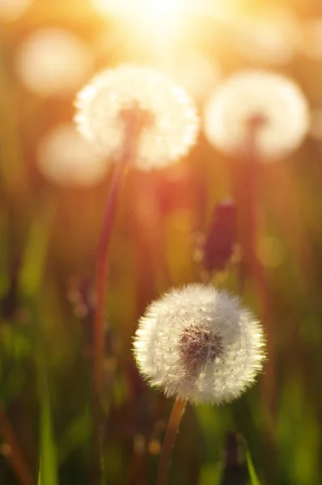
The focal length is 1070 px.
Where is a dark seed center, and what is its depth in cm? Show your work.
Pixel: (199, 347)
Edges: (184, 363), (213, 333)
Apparent span = √((213 - 184)² + (363 - 333)²) = 42 px
True span ≈ 1.3 cm
Distance = focal length · true span / apparent span = 1070 · 1.3 / 42 = 33.1 cm
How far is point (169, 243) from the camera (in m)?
0.55
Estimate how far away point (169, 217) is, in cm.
58.1
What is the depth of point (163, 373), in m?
0.31
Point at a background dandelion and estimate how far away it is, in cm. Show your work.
Pixel: (141, 93)
Edges: (78, 93), (197, 135)
Apparent span = √((197 - 78)² + (135 - 93)²) = 126 px
True span ≈ 4.9 cm
Distance = focal length · true span / apparent span = 1070 · 4.9 / 126 = 41.6 cm
